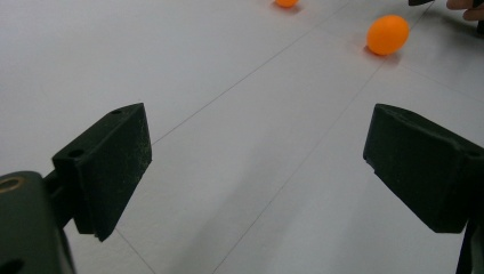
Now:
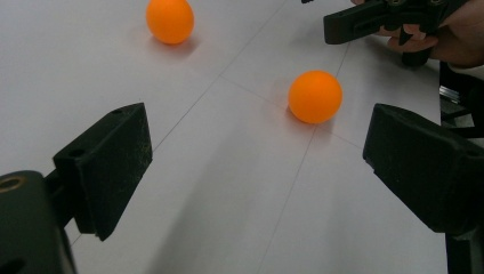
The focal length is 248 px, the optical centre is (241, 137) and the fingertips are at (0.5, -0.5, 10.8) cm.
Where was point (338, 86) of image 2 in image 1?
[407, 26]
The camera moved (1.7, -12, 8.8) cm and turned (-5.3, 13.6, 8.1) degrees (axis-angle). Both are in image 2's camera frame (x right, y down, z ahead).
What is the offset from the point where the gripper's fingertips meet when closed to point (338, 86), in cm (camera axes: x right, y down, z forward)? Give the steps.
Match in image 1: (407, 26)
Lens distortion: small
With the camera's turn undone = (407, 26) rotated by (5.3, -13.6, -8.1) degrees = (321, -6)
Disparity in y = -6 - 86 = -92 px
Pixels from centre = -6 - 137 = -143 px
Depth = (focal length · move down - pixels from centre · move ahead) / disparity = (248 · (-12) - (-143) · 8.8) / (-92) = (-2976 - (-1258.4)) / (-92) = -1717.6 / (-92) = 18.7 cm
Right of the camera = (x - centre x) · depth / focal length = (338 - 241) · 18.7 / 248 = 7.3 cm
Down from the camera = (y - centre y) · depth / focal length = (86 - 137) · 18.7 / 248 = -3.8 cm
Offset = (right, down, depth) - fingertips = (7.3, -3.8, 18.7) - (0.5, -0.5, 10.8) = (6.8, -3.3, 7.9) cm
Between the fingers? no
